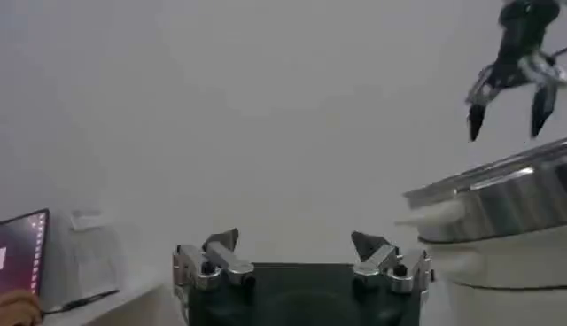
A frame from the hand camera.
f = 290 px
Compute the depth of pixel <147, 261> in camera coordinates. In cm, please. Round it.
69 cm
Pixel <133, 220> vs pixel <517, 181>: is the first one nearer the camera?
no
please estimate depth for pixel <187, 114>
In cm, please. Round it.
71 cm
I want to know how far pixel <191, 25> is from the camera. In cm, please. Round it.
72 cm
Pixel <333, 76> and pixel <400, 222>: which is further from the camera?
pixel <333, 76>
